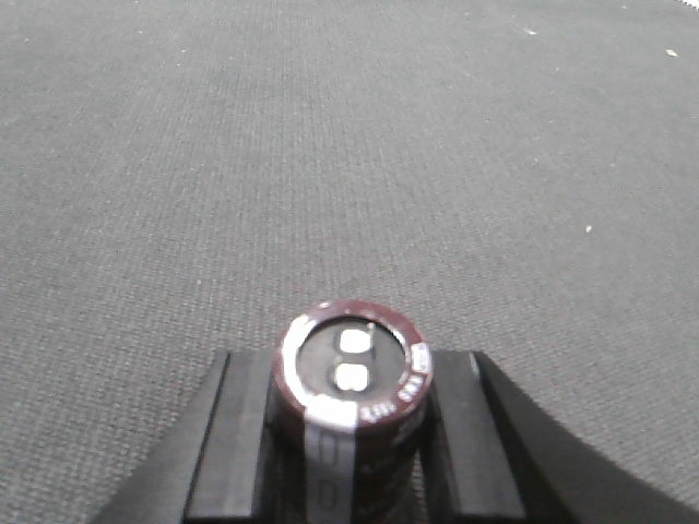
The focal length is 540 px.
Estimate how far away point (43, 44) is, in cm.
27.8
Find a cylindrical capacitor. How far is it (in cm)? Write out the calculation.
Position in the image: (353, 362)
Edge pixels: (277, 412), (424, 412)
Span in pixels = 424 - 277 = 147 px
Real span ≈ 2.3 cm
Distance = focal length × real span / span in pixels = 540 × 2.3 / 147 = 8.4 cm
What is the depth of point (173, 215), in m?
0.19
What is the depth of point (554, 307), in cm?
17.1
